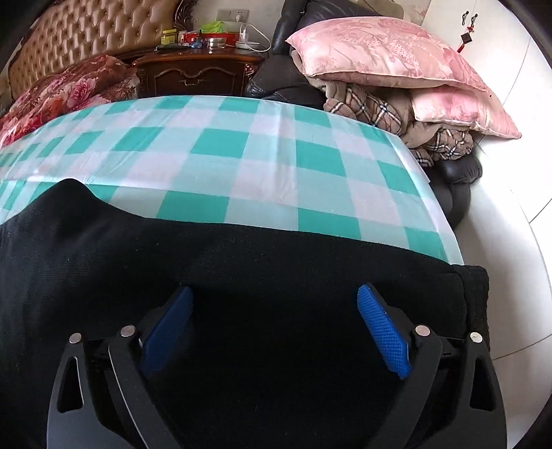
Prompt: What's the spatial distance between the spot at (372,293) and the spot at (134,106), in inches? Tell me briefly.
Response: They're about 16.4 inches apart.

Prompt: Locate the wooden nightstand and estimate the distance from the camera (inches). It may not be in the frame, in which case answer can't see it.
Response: (196,72), 26.1 inches

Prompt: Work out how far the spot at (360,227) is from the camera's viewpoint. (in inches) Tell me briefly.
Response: I'd estimate 7.1 inches.

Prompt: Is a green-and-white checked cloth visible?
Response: yes

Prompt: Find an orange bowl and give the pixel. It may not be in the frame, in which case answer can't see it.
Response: can't see it

